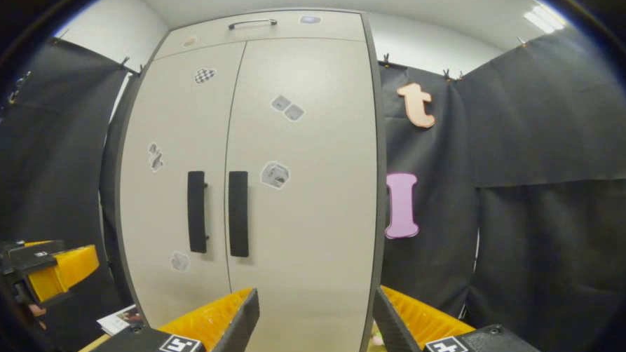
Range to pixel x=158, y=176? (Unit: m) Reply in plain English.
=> Pixel x=158, y=176 is at a depth of 0.340 meters.
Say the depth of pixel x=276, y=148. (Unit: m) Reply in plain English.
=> Pixel x=276, y=148 appears at a camera distance of 0.359 meters.
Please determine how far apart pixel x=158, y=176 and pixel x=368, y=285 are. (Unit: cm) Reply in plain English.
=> Between pixel x=158, y=176 and pixel x=368, y=285, the distance is 44.4 centimeters.
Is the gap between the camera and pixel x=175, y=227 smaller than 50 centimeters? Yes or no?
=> yes
